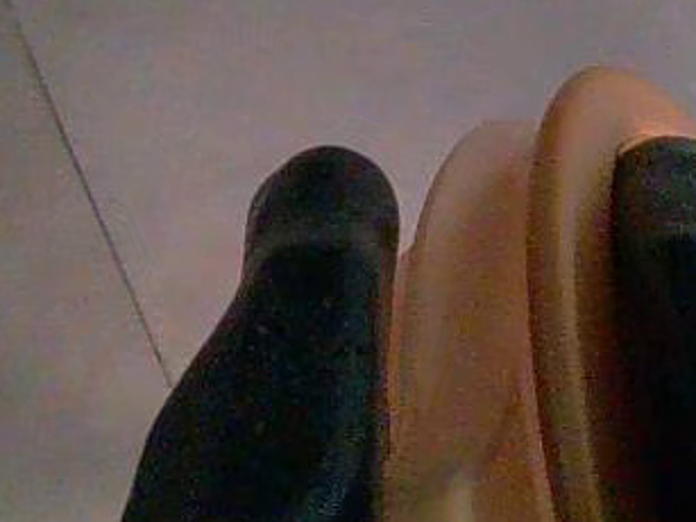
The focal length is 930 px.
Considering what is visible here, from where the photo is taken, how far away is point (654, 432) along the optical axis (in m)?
0.067

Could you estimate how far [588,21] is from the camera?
2.370ft

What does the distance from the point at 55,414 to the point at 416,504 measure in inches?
27.62

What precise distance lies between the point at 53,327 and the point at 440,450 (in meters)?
0.687

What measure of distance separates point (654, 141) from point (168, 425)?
2.23 inches

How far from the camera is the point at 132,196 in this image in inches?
28.08

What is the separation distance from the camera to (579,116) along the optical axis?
9.5cm

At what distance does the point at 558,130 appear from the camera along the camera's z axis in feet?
0.303

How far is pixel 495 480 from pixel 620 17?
0.717m

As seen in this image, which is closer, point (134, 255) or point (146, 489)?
point (146, 489)

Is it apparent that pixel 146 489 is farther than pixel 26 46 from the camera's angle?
No

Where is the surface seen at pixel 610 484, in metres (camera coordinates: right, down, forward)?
(0.019, 0.016, 0.067)

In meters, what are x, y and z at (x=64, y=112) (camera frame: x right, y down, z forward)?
(-0.210, -0.112, 0.700)

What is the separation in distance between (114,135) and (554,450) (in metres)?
0.673

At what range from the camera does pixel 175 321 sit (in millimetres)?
731

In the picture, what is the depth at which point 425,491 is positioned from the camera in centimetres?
7.4

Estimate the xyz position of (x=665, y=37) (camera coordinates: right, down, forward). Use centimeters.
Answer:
(26.1, -18.3, 73.0)

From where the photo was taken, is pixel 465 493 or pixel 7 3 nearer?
pixel 465 493

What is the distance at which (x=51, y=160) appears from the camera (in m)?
0.704

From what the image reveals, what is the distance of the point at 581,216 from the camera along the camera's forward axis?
83 mm
